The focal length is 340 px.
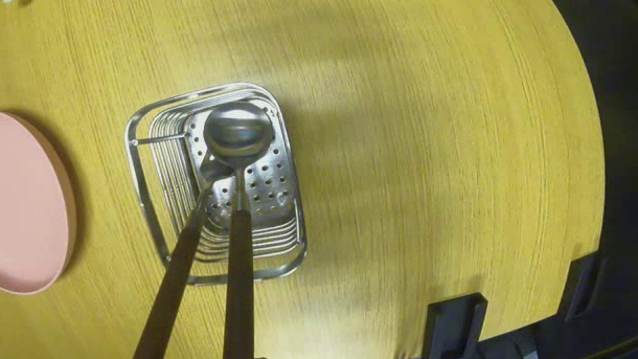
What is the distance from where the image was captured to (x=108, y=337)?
0.819 feet

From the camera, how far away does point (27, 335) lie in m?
0.240

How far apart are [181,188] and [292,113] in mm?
106

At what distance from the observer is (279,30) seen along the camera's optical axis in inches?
9.03

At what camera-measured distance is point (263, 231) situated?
250mm

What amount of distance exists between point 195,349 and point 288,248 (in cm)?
14.5

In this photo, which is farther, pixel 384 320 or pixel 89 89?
pixel 384 320

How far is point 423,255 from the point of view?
0.263 metres

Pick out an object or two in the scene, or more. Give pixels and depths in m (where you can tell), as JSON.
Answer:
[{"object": "spoon", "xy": [238, 132], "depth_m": 0.233}, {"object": "pink plate", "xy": [5, 201], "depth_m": 0.217}, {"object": "fork", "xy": [171, 297]}, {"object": "wire cutlery holder", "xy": [159, 155]}]

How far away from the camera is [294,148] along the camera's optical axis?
0.797ft

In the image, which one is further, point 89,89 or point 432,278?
point 432,278

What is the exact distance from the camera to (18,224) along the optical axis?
22.2 centimetres

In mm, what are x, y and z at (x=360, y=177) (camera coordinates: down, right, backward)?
(-2, 31, -250)

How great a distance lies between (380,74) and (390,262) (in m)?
0.164

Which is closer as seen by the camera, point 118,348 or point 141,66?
point 141,66

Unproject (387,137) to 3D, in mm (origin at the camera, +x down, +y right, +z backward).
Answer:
(-36, 53, -248)

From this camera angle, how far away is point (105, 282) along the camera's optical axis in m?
0.244

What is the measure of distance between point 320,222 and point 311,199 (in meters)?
0.021
